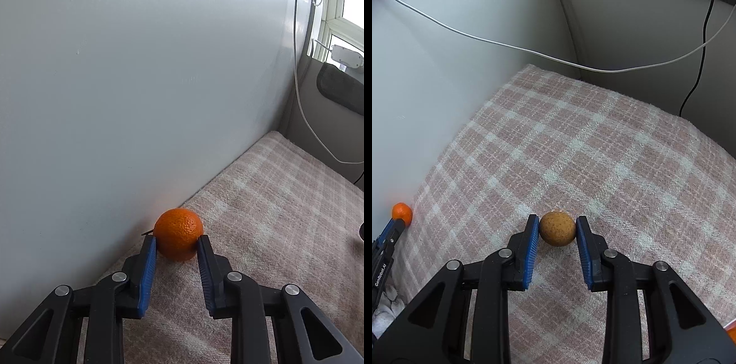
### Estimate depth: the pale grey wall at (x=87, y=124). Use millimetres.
60mm

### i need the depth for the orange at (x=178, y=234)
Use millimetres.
113mm

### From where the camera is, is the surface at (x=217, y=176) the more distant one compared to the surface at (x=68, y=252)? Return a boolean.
true

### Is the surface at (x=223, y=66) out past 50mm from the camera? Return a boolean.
true

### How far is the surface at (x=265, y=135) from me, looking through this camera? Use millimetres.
318mm

